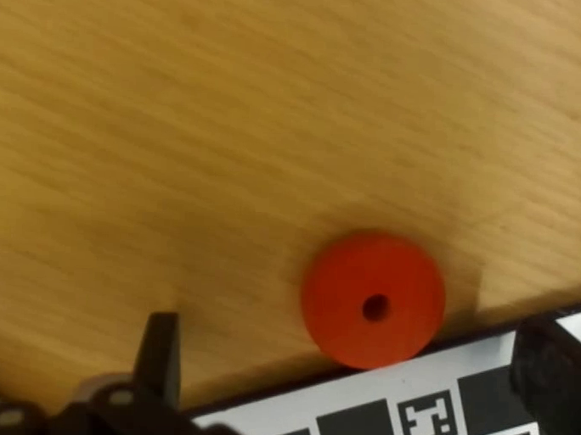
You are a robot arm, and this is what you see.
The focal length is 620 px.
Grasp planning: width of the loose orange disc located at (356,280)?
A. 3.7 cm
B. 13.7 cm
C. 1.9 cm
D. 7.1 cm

A.

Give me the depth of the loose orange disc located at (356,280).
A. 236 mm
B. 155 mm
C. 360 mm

B.

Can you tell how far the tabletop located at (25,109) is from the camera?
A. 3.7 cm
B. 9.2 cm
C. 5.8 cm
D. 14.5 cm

D.

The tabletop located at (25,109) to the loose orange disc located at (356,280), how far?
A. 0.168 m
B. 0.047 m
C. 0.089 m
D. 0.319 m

C.

